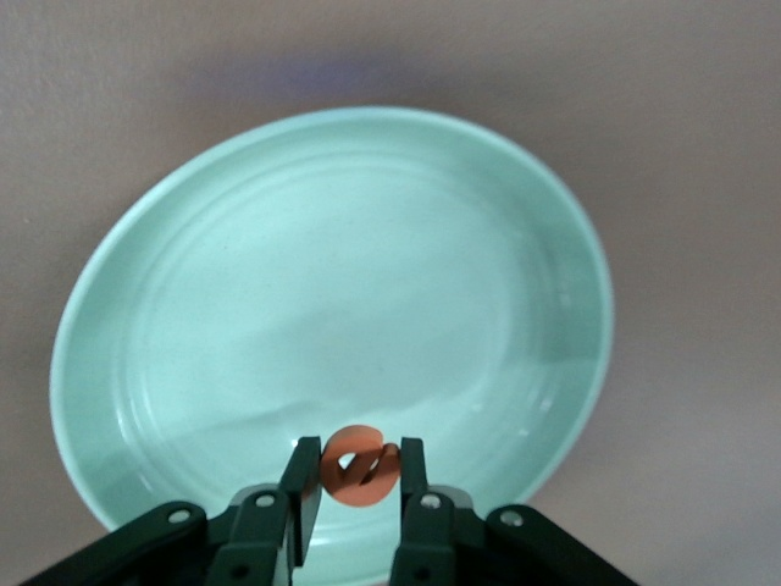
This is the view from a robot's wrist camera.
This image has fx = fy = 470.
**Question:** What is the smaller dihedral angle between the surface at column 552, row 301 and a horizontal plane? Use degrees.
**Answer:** 36 degrees.

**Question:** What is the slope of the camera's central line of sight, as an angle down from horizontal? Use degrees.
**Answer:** 62 degrees.

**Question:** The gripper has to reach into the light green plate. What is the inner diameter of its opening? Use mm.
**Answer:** 186 millimetres.

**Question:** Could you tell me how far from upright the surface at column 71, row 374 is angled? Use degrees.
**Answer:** 32 degrees.

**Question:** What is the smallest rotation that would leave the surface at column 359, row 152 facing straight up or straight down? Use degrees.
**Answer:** 39 degrees.

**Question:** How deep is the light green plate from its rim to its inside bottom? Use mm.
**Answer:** 24 millimetres.

